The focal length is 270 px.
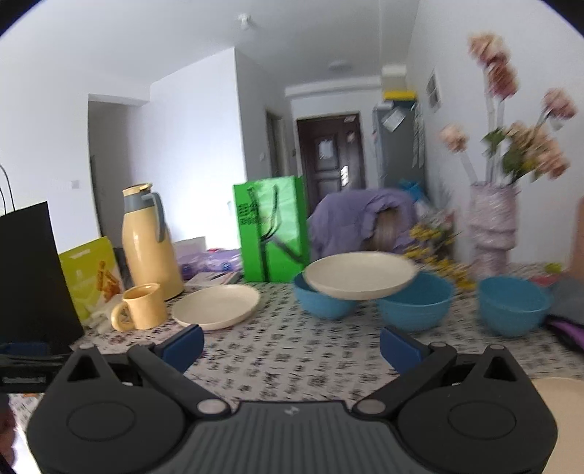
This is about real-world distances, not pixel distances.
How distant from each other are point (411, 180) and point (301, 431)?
10.538ft

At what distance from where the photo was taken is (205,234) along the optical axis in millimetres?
3169

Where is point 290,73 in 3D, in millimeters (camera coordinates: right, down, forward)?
(-37, -2873, 3371)

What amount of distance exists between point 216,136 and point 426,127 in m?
2.313

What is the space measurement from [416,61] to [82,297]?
10.716ft

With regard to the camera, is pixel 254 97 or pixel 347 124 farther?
pixel 347 124

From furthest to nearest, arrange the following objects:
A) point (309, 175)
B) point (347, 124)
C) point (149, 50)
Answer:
point (309, 175), point (347, 124), point (149, 50)

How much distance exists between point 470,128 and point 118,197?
434.1 centimetres

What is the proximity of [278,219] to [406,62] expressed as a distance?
3450 mm

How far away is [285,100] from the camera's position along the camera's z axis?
13.584 feet

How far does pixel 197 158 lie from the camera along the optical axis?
289.1cm

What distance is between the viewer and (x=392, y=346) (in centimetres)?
11.4

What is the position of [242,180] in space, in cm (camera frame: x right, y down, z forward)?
(-55.3, -90.6, 283.9)

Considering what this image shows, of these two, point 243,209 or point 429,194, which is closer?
point 243,209

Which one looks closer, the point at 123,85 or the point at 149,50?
the point at 149,50

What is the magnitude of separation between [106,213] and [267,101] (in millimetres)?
3068

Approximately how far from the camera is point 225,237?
311.1cm

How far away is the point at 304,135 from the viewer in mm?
4614

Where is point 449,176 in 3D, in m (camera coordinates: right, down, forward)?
(1.271, -0.707, 1.861)

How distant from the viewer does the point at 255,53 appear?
102.24 inches

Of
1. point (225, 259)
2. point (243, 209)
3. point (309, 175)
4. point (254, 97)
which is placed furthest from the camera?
point (309, 175)

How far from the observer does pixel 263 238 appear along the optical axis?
0.689m

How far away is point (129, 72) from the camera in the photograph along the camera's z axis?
223.7 centimetres
